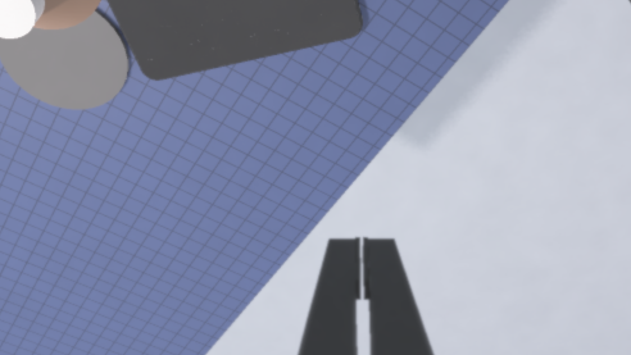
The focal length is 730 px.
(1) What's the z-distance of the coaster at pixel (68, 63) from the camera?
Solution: 0.512 m
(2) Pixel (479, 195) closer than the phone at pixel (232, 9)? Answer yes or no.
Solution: no
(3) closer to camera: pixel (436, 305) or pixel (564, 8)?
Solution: pixel (564, 8)
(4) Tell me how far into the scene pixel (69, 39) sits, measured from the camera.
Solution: 0.500 m
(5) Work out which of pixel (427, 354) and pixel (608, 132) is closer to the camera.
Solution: pixel (427, 354)
